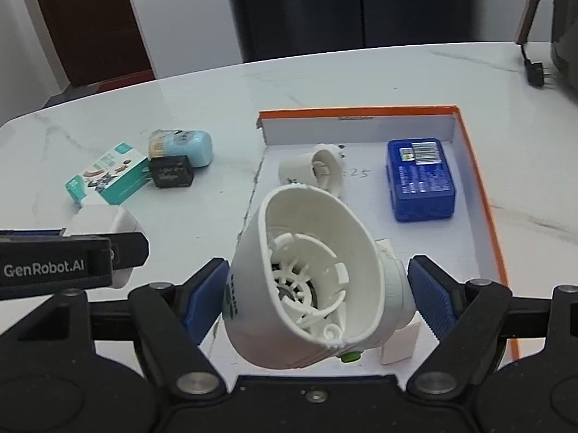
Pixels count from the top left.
[request] is the blue case located at [418, 172] too wide for a gripper opening of 46 mm? (yes/no)
[reply] Yes.
[request] in this photo, which way does the blue case located at [418, 172] have to slide to end up at the box located at [121, 170]: right or left?
[reply] Left.
